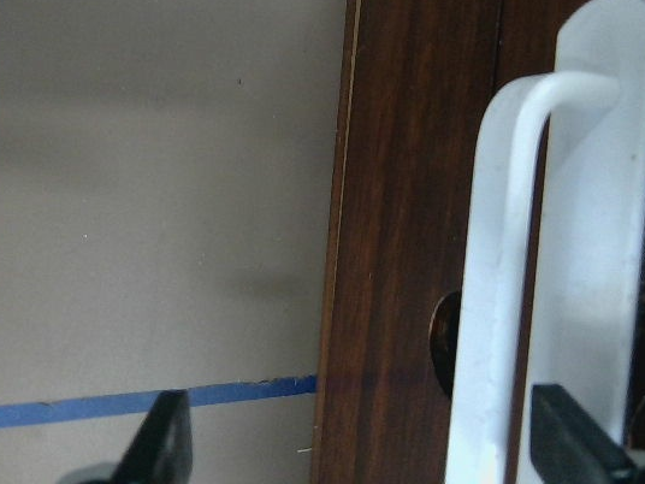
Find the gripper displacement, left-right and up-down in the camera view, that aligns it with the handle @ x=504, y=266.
0.031 metres right; 0.046 metres up

